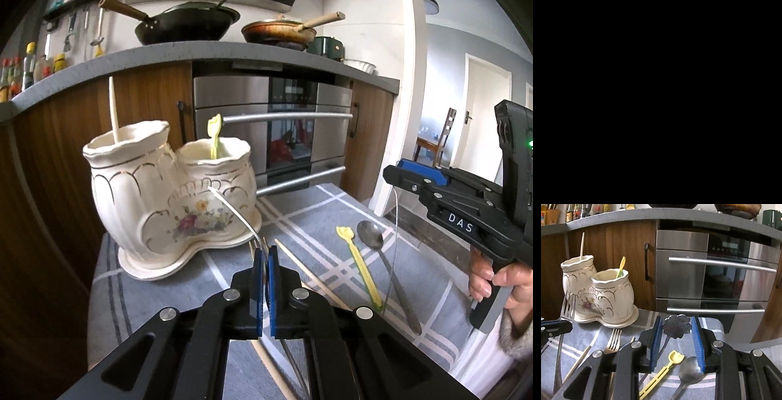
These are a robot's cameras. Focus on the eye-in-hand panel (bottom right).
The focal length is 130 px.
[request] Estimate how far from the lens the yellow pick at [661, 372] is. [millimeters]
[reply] The yellow pick at [661, 372] sits 189 millimeters from the camera.
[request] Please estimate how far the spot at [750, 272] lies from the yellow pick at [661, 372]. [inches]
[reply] The yellow pick at [661, 372] lies at a distance from the spot at [750, 272] of about 21.4 inches.
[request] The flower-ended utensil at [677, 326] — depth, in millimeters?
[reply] The estimated depth of the flower-ended utensil at [677, 326] from the camera is 126 millimeters.
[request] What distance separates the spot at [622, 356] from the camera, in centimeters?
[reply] The spot at [622, 356] appears at a camera distance of 7.3 centimeters.
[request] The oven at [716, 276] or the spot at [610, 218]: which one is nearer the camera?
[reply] The nearer to the camera, of the oven at [716, 276] and the spot at [610, 218], is the spot at [610, 218].
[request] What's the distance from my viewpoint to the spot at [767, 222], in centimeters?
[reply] Relative to the camera, the spot at [767, 222] sits at a depth of 64.0 centimeters.
